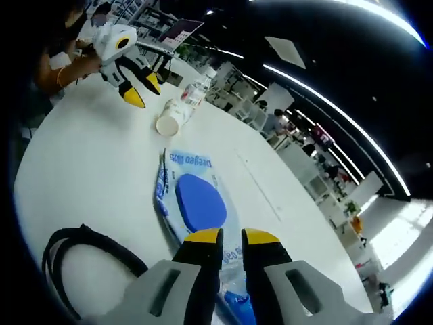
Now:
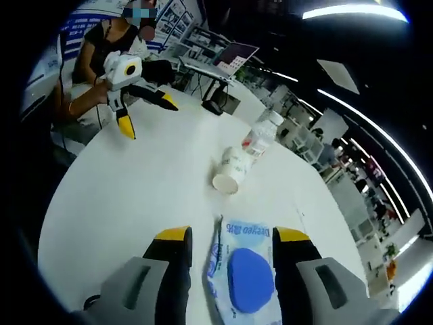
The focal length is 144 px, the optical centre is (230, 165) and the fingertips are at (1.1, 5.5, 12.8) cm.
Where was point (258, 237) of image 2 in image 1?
[200, 167]
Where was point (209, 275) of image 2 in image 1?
[158, 196]
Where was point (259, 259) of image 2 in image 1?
[206, 184]
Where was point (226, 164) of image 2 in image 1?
[167, 110]
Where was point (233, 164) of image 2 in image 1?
[173, 109]
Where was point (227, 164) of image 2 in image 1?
[168, 109]
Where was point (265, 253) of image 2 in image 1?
[210, 180]
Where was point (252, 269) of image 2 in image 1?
[200, 192]
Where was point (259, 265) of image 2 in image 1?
[207, 190]
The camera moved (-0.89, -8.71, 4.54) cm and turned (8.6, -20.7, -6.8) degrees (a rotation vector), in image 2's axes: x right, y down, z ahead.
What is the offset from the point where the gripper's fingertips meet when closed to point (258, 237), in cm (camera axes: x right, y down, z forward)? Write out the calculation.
Same point in image 1: (200, 167)
Lens distortion: too large to triangulate
Depth ≈ 24.0 cm
Right of the camera ≈ 5.1 cm
Down from the camera ≈ 13.5 cm
Offset = (right, down, depth) − fingertips = (5.1, 13.5, 24.0) − (1.1, 5.5, 12.8) = (4.0, 8.0, 11.2) cm
Would the fingertips close on that exact spot? no
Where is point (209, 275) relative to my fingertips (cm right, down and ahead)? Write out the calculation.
Same point in image 1: (158, 196)
Lens distortion: too large to triangulate
Depth ≈ 15.1 cm
Right of the camera ≈ -2.9 cm
Down from the camera ≈ 15.0 cm
Offset = (right, down, depth) − fingertips = (-2.9, 15.0, 15.1) − (1.1, 5.5, 12.8) = (-4.0, 9.5, 2.3) cm
Would the fingertips close on that exact spot? no
